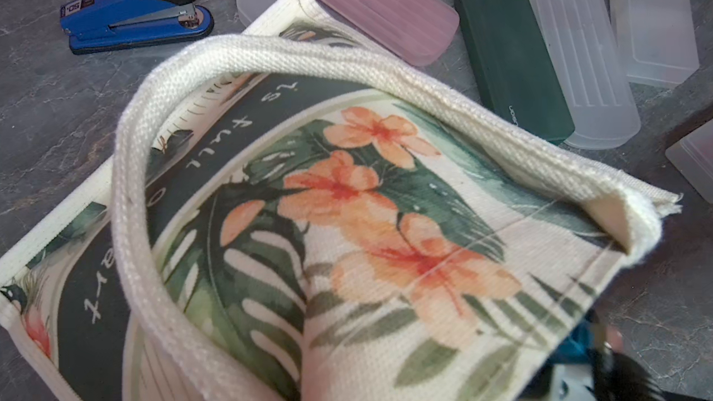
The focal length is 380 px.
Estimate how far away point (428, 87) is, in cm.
14.8
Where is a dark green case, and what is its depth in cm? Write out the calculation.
Pixel: (515, 75)
Endpoints: (474, 74), (546, 49)
Span in pixels = sqrt((546 - 474)^2 + (74 - 49)^2) = 76 px
Real span: about 8.1 cm
Distance from the camera = focal length * real span / span in pixels = 380 * 8.1 / 76 = 40.5 cm
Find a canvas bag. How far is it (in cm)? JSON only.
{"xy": [404, 259], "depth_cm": 9.7}
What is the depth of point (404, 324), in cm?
8.6
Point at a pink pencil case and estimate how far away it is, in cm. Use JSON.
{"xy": [400, 14], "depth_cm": 42.0}
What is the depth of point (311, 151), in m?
0.135
